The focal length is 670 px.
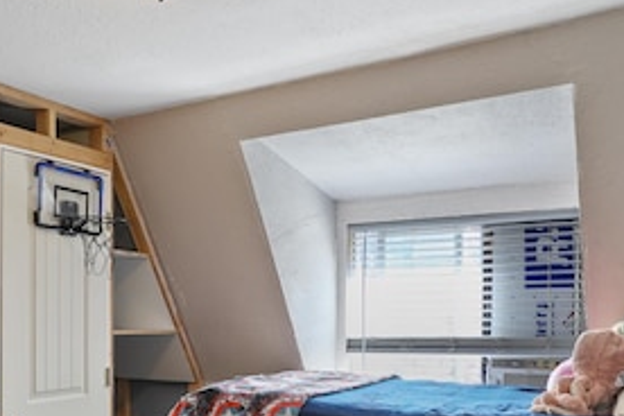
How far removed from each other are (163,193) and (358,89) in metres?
1.16

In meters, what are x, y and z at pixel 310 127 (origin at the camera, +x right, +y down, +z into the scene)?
(-0.02, -0.33, 2.98)

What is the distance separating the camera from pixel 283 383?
112 inches

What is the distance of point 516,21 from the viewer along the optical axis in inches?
94.9

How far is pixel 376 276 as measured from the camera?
378cm

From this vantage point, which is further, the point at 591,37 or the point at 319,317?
the point at 319,317

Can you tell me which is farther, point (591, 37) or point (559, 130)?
point (559, 130)

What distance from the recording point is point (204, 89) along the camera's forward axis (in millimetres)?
2962

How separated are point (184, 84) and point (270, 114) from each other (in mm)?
391

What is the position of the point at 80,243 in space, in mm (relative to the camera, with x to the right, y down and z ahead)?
(-1105, 171, 3091)

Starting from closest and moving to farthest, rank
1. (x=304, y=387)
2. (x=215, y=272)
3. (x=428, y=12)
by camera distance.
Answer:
(x=428, y=12)
(x=304, y=387)
(x=215, y=272)

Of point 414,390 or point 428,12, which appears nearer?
point 428,12

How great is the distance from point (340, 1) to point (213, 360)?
87.7 inches

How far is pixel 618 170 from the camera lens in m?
2.54

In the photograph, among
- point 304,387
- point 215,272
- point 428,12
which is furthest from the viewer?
point 215,272

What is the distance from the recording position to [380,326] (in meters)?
3.71

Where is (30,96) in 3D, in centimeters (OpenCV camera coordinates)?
(-125, -48, 295)

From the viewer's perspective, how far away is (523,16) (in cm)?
238

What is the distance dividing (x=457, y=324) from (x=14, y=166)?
89.6 inches

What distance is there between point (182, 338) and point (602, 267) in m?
2.16

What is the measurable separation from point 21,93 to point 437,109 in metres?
1.76

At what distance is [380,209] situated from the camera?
3.78m

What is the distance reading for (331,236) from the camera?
382 centimetres
